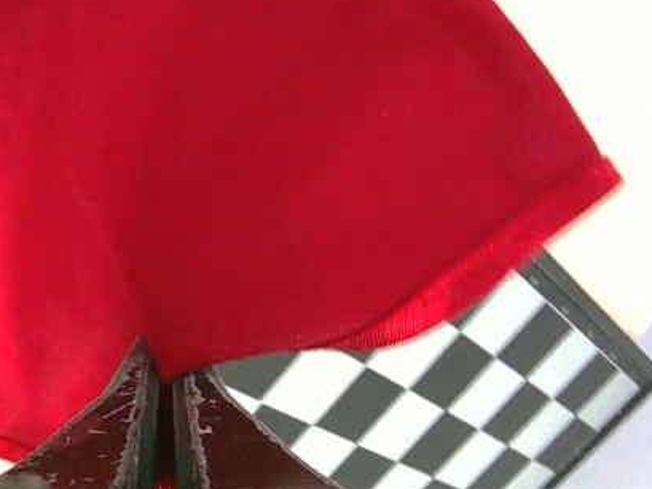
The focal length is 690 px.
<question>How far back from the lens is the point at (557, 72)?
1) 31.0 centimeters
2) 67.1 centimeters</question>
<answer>1) 31.0 centimeters</answer>
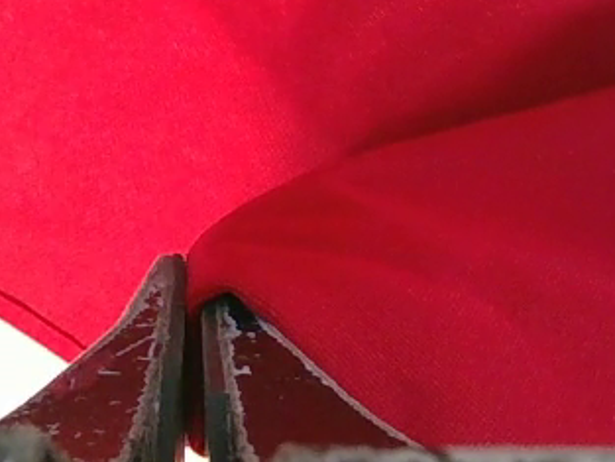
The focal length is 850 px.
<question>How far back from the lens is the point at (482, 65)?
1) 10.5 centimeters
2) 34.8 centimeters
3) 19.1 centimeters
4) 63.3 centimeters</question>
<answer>3) 19.1 centimeters</answer>
